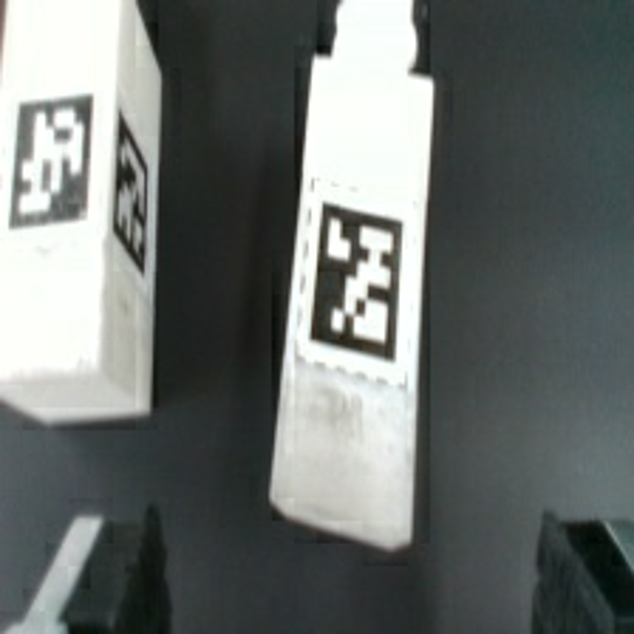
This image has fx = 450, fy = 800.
**ok so the surface at (86, 380) and the surface at (615, 75), which one is further away from the camera in this shot**
The surface at (615, 75).

**Of the surface at (298, 191) and the surface at (35, 233), which lies nearer to the camera?**
The surface at (35, 233).

**what depth is the surface at (474, 142) at
(Unit: cm)**
14.8 centimetres.

